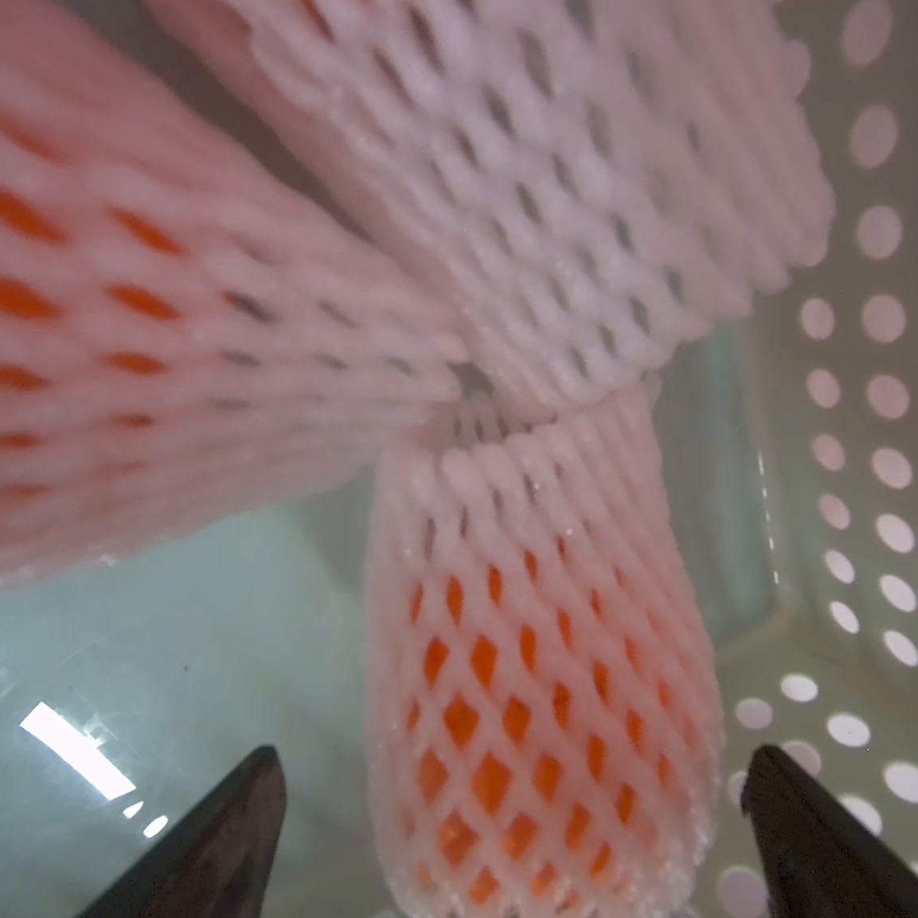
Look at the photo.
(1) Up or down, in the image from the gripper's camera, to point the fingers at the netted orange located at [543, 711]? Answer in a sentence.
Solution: Going by the hand-eye camera, the hand must shift toward the netted orange located at [543, 711] up.
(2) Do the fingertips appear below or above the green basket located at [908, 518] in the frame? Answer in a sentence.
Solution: The fingertips appear below the green basket located at [908, 518] in the frame.
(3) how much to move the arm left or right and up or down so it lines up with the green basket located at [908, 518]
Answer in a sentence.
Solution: For a straight-on approach to the green basket located at [908, 518], shift the end effector 8.4 cm to the right and 2.8 cm up.
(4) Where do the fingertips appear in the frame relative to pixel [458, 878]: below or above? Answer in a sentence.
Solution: The fingertips appear above pixel [458, 878] in the frame.
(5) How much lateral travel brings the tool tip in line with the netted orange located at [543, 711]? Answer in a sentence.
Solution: Relative to the jaws, the side-to-side position of the netted orange located at [543, 711] is 0.4 cm to the right.
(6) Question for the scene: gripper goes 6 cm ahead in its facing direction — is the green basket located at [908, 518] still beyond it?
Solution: No.
